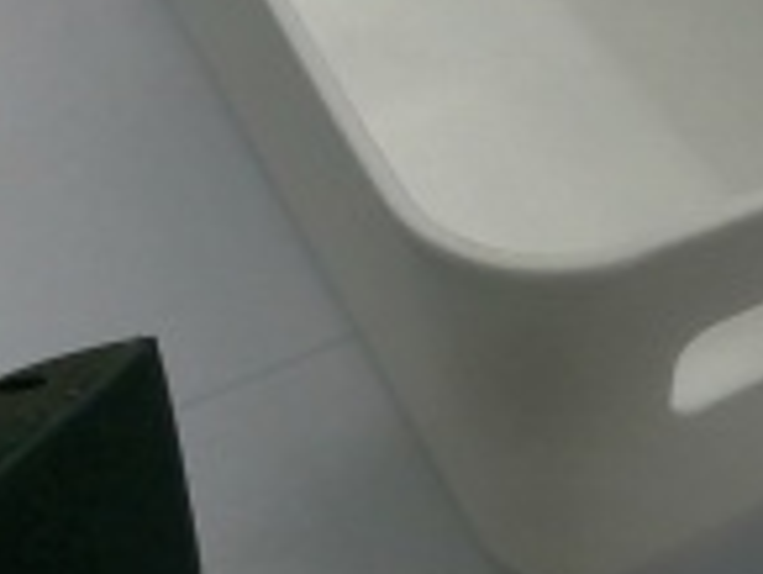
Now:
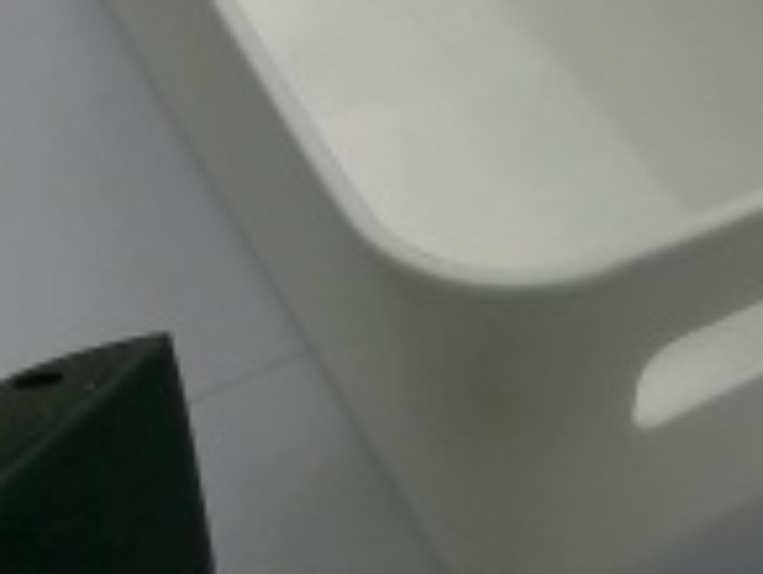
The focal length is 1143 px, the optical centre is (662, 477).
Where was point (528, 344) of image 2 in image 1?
[565, 329]
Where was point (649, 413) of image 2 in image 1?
[687, 399]
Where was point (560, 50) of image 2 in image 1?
[606, 36]
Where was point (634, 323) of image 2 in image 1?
[671, 309]
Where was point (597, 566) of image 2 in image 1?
[635, 551]
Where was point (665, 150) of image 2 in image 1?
[710, 136]
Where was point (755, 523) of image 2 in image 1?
out of view
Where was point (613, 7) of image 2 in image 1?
out of view
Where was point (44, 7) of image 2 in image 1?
out of view
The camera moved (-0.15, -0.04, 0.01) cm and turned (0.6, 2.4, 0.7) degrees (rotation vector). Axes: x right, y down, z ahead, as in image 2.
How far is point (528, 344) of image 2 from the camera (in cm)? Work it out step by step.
In image 1: (565, 329)
Lens distortion: small
Without the rotation = (565, 329) rotated by (-0.6, -2.4, -0.7) degrees = (515, 342)
Shift in x = 515 - 528 = -13 px
Pixels from centre = 515 - 662 = -147 px
Depth = (focal length * move right - pixels from centre * move ahead) / shift = (1143 * (-0.15) - (-147) * 0.01) / (-13) = (-171.45 - (-1.47)) / (-13) = -169.98 / (-13) = 13.1 cm
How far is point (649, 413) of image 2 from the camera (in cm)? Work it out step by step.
In image 1: (687, 399)
Lens distortion: small
Without the rotation = (687, 399) rotated by (-0.6, -2.4, -0.7) degrees = (638, 411)
Shift in x = 638 - 649 = -11 px
Pixels from centre = 638 - 662 = -24 px
Depth = (focal length * move right - pixels from centre * move ahead) / shift = (1143 * (-0.15) - (-24) * 0.01) / (-11) = (-171.45 - (-0.24)) / (-11) = -171.21 / (-11) = 15.6 cm
